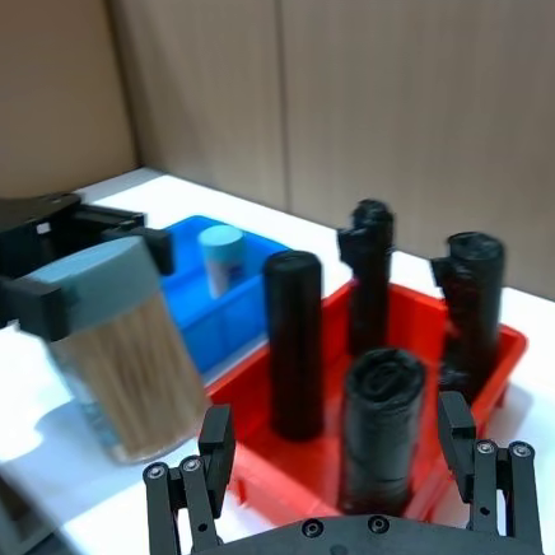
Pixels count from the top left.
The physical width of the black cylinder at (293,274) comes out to 4 cm.
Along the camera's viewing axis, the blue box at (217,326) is 48 cm out.
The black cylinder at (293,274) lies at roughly 34 cm from the camera.
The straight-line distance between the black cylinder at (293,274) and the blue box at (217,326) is 16 cm.
